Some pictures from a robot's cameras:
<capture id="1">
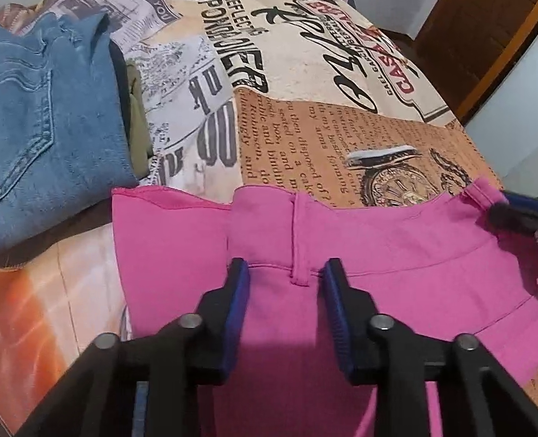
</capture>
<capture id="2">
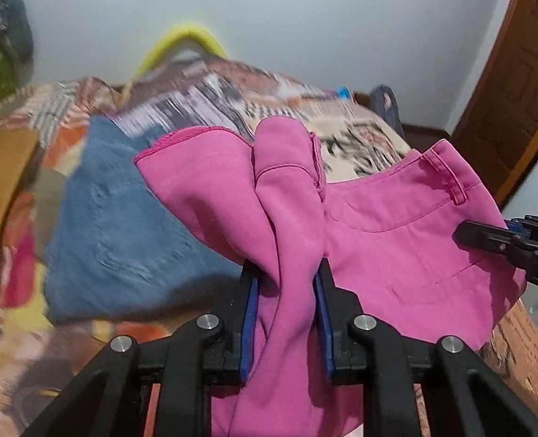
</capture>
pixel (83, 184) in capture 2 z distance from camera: 29.1cm.
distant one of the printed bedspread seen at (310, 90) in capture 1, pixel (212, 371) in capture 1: The printed bedspread seen at (310, 90) in capture 1.
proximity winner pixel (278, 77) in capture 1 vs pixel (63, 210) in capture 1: Pixel (63, 210) in capture 1.
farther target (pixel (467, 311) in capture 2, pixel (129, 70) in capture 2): Pixel (129, 70) in capture 2.
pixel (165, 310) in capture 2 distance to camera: 26.7cm.
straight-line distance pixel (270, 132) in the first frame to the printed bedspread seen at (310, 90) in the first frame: 7.5cm.
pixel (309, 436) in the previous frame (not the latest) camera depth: 8.4cm.
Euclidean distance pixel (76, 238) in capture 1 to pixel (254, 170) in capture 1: 13.7cm.
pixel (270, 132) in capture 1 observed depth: 22.2cm.
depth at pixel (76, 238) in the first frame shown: 16.7cm.
